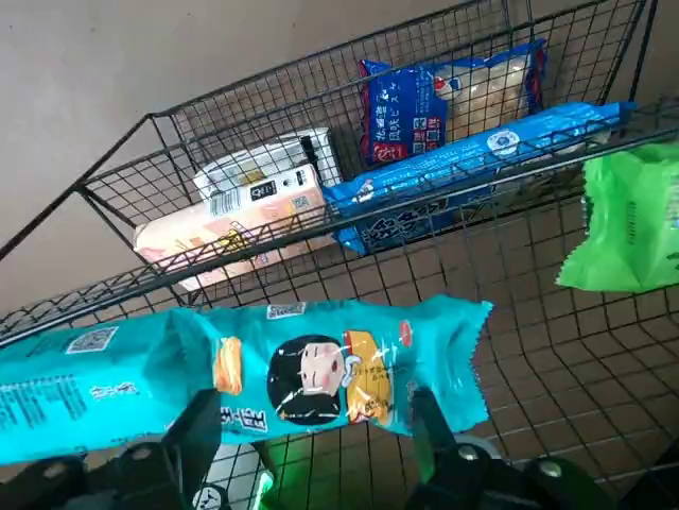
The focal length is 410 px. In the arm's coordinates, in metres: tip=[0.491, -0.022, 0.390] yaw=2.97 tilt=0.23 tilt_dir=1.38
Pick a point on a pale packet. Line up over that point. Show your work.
Pale packet: at (256, 207)
Where the gripper would land: (318, 400)
Gap right in the picture ≈ -0.058 m
Gap up in the picture ≈ 0.034 m
Picture right, in the arm's axes = (cos(yaw), sin(yaw)) = (cos(2.97), sin(2.97)) = (-0.985, 0.171)
Picture up, in the arm's axes = (-sin(yaw), cos(yaw)) = (-0.171, -0.985)
Move = gap right × picture right + gap up × picture up = -0.058 × (-0.985, 0.171) + 0.034 × (-0.171, -0.985) = (0.051, -0.043) m
Target = tip + move = (0.491, -0.022) + (0.051, -0.043) = (0.542, -0.065) m
Length of the move = √(0.051² + (-0.043)²) = 0.067 m
Already lined up (within 0.02 m)? 0.067 ≥ 0.02, so no
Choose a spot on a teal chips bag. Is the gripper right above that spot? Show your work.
Teal chips bag: at (318, 369)
Where the gripper would land: (318, 400)
Gap right in the picture ≈ 0.002 m
Gap up in the picture ≈ 0.020 m
Picture right, in the arm's axes = (cos(yaw), sin(yaw)) = (cos(2.97), sin(2.97)) = (-0.985, 0.171)
Picture up, in the arm's axes = (-sin(yaw), cos(yaw)) = (-0.171, -0.985)
Move = gap right × picture right + gap up × picture up = 0.002 × (-0.985, 0.171) + 0.020 × (-0.171, -0.985) = (-0.005, -0.019) m
Target = tip + move = (0.491, -0.022) + (-0.005, -0.019) = (0.486, -0.041) m
Length of the move = √((-0.005)² + (-0.019)²) = 0.01965 m
Lined up (within 0.02 m)? 0.01965 < 0.02, so yes
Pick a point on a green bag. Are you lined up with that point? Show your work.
Green bag: at (625, 223)
Where the gripper would land: (318, 400)
Gap right in the picture ≈ 0.106 m
Gap up in the picture ≈ 0.067 m
Picture right, in the arm's axes = (cos(yaw), sin(yaw)) = (cos(2.97), sin(2.97)) = (-0.985, 0.171)
Picture up, in the arm's axes = (-sin(yaw), cos(yaw)) = (-0.171, -0.985)
Move = gap right × picture right + gap up × picture up = 0.106 × (-0.985, 0.171) + 0.067 × (-0.171, -0.985) = (-0.116, -0.048) m
Target = tip + move = (0.491, -0.022) + (-0.116, -0.048) = (0.375, -0.070) m
Length of the move = √((-0.116)² + (-0.048)²) = 0.126 m
Lined up (within 0.02 m)? 0.126 ≥ 0.02, so no
